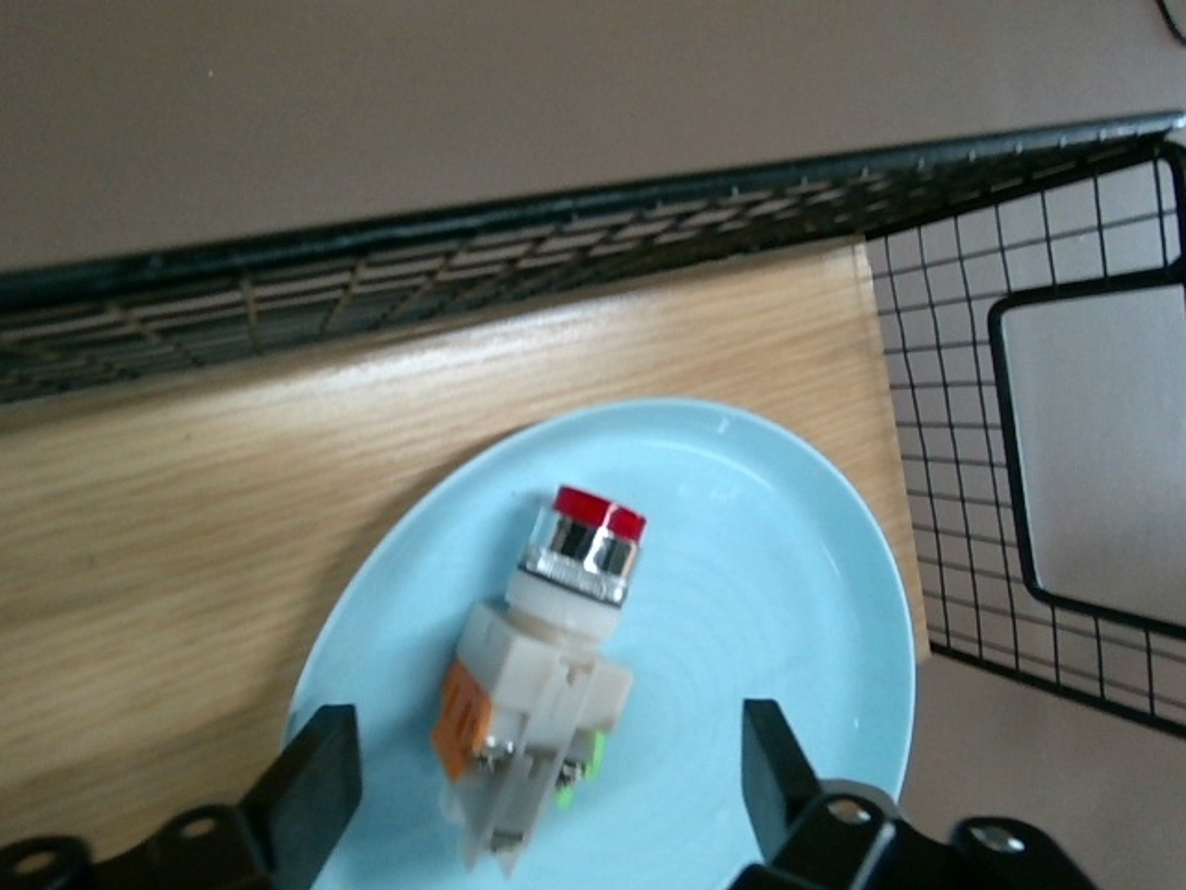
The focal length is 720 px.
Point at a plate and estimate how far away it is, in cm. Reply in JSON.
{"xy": [779, 612], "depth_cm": 21.7}
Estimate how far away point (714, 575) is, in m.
0.209
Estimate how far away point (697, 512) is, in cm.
20.6
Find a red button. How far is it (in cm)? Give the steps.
Position in the image: (549, 670)
Endpoints: (457, 652), (620, 714)
Apparent size = √((620 - 457)² + (714 - 652)²) = 174 px
Actual size ≈ 4.1 cm
Distance = focal length · actual size / apparent size = 720 · 4.1 / 174 = 17.0 cm
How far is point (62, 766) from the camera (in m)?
0.149
